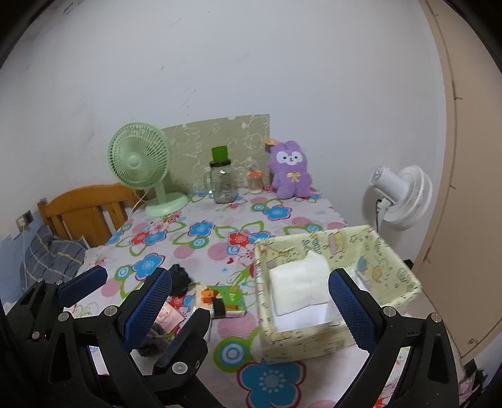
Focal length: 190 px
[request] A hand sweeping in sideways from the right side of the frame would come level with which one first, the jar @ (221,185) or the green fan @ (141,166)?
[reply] the jar
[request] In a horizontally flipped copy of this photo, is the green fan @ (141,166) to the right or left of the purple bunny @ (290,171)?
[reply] right
